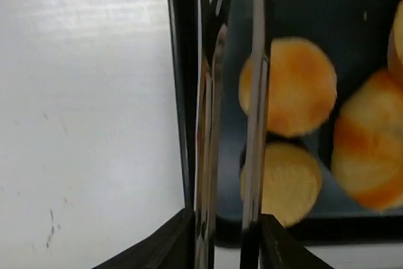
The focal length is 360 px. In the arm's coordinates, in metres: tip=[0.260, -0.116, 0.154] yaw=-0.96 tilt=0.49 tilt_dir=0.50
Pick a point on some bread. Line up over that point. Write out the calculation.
Bread: at (289, 84)
Spot straight below the gripper: (222, 130)
Offset right in the picture ≈ 0.044 m
Offset up in the picture ≈ 0.040 m
Picture right, in the arm's axes = (cos(yaw), sin(yaw)) = (cos(-0.96), sin(-0.96)) = (0.574, -0.819)
Picture up, in the arm's axes = (-sin(yaw), cos(yaw)) = (0.819, 0.574)
Move = offset right * picture right + offset up * picture up = 0.044 * (0.574, -0.819) + 0.040 * (0.819, 0.574) = (0.058, -0.013) m
Target = tip + move = (0.260, -0.116) + (0.058, -0.013) = (0.318, -0.129) m
Length of the move = sqrt(0.058^2 + (-0.013)^2) = 0.059 m
Lined up before moving (within 0.02 m)? 0.059 >= 0.02, so no
